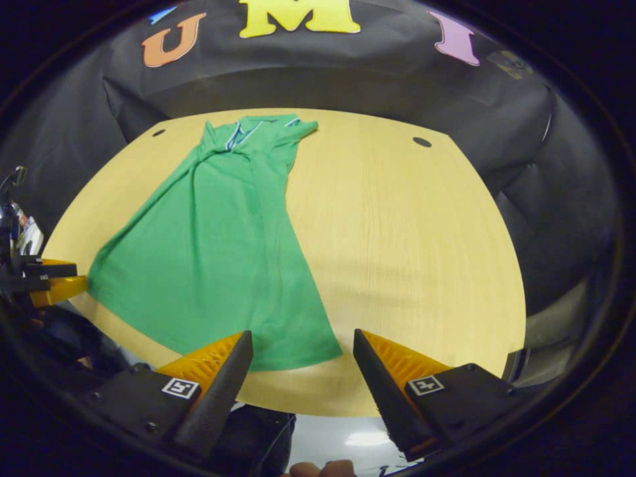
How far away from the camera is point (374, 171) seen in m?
0.36

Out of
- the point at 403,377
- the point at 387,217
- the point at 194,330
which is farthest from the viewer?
the point at 387,217

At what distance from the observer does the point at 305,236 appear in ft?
0.86

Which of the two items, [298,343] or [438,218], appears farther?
[438,218]

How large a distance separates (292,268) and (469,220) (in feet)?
1.01

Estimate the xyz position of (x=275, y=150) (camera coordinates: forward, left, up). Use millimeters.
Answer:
(371, 78, 192)

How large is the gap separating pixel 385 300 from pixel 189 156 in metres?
0.45

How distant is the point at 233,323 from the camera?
0.632ft

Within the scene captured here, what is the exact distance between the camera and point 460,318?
203mm

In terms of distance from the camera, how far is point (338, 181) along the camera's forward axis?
0.33 meters

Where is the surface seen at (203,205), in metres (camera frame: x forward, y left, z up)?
(0.285, 0.172, 0.059)

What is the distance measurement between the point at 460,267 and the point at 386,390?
0.24 meters

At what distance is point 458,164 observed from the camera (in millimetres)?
413

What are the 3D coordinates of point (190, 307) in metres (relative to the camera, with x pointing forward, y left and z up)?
(0.196, 0.141, -0.087)

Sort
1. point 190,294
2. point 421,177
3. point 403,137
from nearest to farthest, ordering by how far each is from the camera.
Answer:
point 190,294
point 421,177
point 403,137

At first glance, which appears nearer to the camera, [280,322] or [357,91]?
[280,322]

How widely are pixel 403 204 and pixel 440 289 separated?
15.5 cm

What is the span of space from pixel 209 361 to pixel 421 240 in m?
0.28

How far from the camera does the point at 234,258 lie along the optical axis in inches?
9.38

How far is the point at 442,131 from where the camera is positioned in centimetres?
53.3

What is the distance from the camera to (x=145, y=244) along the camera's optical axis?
23.7 cm

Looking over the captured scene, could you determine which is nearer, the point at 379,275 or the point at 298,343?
the point at 298,343

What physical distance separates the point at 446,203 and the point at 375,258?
197 millimetres
